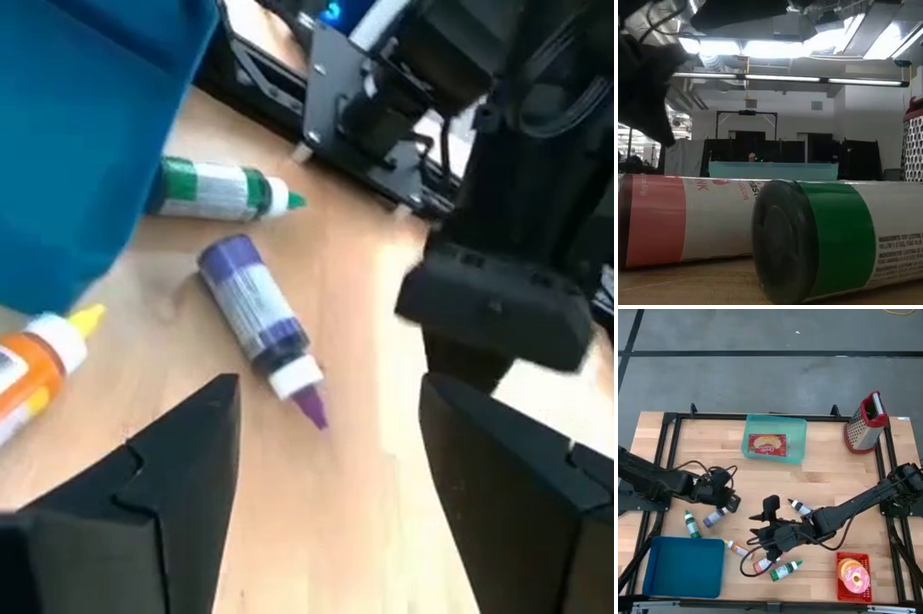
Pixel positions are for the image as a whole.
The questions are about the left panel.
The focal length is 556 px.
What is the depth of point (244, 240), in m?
0.330
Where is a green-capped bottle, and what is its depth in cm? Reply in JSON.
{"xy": [220, 188], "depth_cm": 34.1}
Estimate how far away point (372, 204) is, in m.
0.484
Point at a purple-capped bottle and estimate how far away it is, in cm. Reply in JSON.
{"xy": [259, 324], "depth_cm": 30.8}
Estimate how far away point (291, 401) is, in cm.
32.5
